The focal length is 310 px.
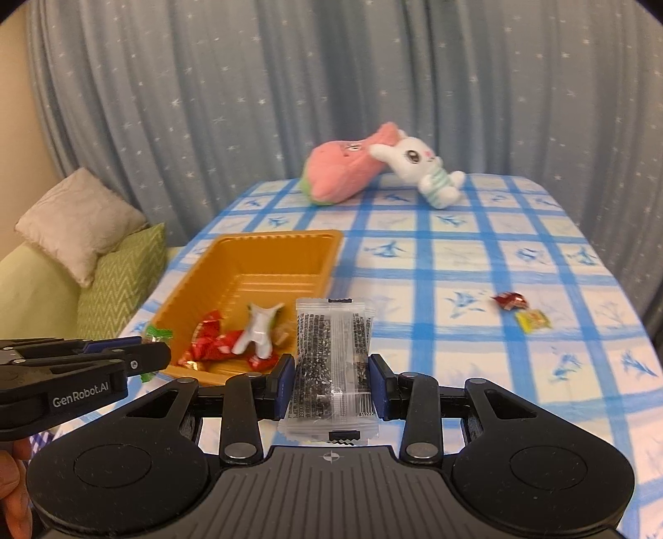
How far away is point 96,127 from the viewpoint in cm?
87.1

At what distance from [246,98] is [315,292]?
72.8 cm

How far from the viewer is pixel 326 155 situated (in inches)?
23.84

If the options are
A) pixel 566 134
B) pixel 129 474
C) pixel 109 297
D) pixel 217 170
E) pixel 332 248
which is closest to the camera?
pixel 129 474

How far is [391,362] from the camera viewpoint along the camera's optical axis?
33.2 centimetres

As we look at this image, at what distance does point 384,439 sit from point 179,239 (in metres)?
1.225

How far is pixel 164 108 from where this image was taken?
780 millimetres

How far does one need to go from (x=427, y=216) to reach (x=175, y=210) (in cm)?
99.5

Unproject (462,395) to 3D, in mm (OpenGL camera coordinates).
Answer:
(40, -33, -84)

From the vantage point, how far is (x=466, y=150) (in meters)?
0.711

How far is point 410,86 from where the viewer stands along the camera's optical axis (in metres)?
0.629

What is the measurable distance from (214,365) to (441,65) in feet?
2.696

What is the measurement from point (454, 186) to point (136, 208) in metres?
1.206

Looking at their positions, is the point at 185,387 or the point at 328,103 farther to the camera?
the point at 328,103

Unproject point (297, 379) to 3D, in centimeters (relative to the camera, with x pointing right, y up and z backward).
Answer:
(-1.5, -4.2, -13.6)

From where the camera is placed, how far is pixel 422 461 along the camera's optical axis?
55 mm

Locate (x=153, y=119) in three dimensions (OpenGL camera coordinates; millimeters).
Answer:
(-635, 600, -856)

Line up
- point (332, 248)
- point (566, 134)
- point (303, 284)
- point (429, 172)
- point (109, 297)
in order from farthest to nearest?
1. point (109, 297)
2. point (566, 134)
3. point (429, 172)
4. point (303, 284)
5. point (332, 248)

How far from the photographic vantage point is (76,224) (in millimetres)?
834

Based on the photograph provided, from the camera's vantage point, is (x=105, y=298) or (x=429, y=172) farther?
(x=105, y=298)

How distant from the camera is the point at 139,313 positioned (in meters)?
0.463

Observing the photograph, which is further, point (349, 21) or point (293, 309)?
point (349, 21)

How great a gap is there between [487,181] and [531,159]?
21.1cm
